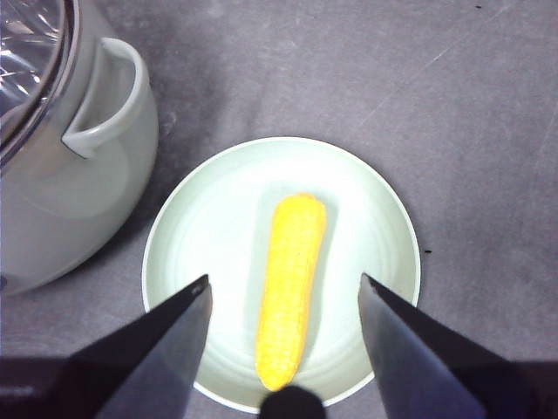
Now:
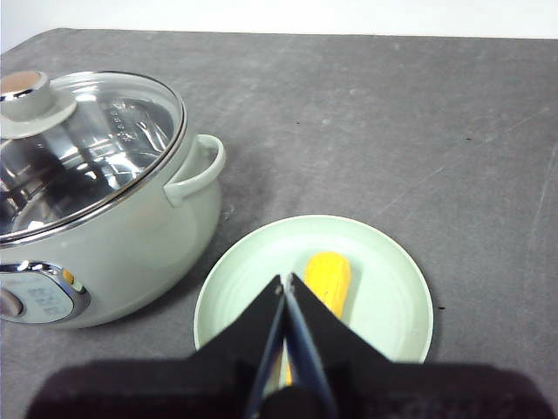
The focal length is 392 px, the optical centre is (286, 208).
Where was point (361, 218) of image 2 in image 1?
[338, 132]
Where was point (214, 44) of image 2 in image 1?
out of view
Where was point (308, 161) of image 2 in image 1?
[269, 43]
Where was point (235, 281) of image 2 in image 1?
[188, 226]
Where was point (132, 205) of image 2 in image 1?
[17, 178]
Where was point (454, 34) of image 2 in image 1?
out of view
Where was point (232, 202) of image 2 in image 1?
[173, 107]
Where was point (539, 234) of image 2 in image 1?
[549, 152]
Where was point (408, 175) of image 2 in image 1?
[399, 66]
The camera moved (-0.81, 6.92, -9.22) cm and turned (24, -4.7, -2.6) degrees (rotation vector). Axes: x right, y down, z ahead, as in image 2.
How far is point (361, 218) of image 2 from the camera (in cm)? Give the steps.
In image 1: (338, 132)
Lens distortion: small
Corrected for the turn = (338, 132) rotated by (-24, 4.7, 2.6) degrees = (372, 302)
Parallax in y = 302 - 218 = 84 px
Pixels from centre = 302 - 208 = 94 px
Depth = (focal length * move down - pixels from centre * move ahead) / parallax = (392 * 6.92 - 94 * (-9.22)) / 84 = (2712.64 - (-866.68)) / 84 = 3579.32 / 84 = 42.6 cm
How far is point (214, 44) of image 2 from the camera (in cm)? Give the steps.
In image 1: out of view, so can't triangulate
Depth ~ 79.7 cm
